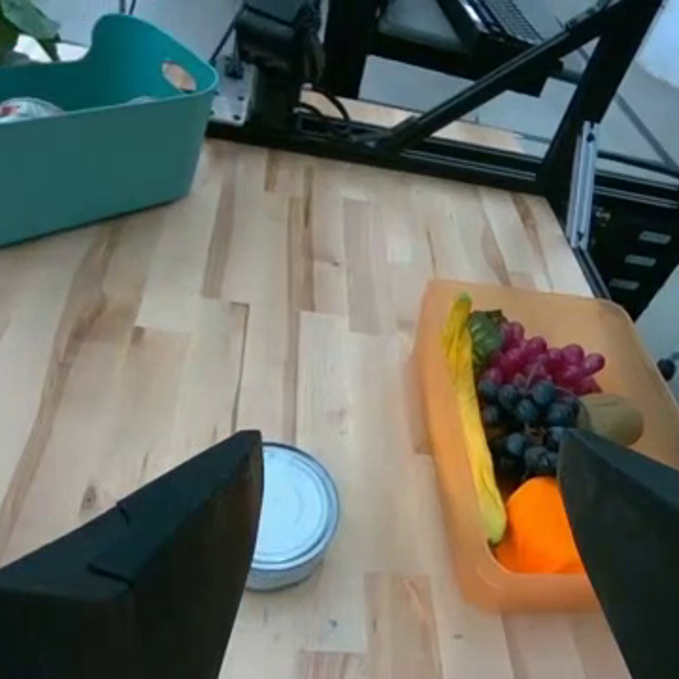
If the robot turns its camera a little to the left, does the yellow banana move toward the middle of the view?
No
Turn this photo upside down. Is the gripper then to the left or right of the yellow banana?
Right
